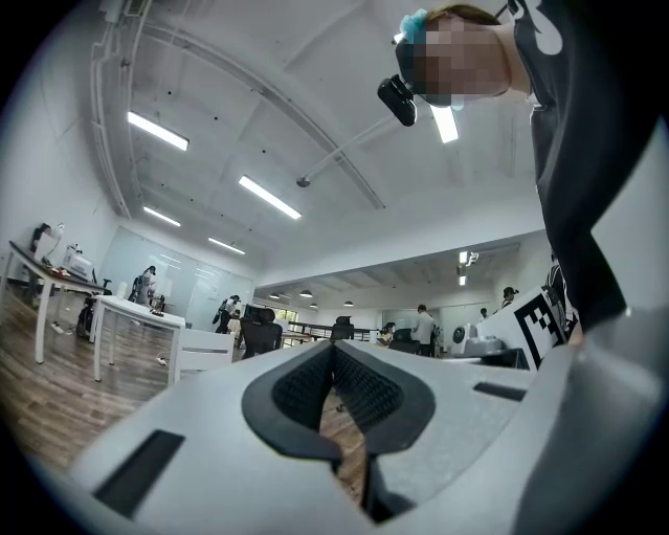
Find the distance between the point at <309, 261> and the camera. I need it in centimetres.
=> 421 cm
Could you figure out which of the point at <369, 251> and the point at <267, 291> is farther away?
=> the point at <267, 291>
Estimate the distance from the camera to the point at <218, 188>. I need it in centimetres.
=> 315 cm
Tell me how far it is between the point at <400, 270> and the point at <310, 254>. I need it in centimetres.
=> 347 cm
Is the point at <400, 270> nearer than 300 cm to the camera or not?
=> no
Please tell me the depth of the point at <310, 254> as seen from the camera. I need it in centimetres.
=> 427 cm
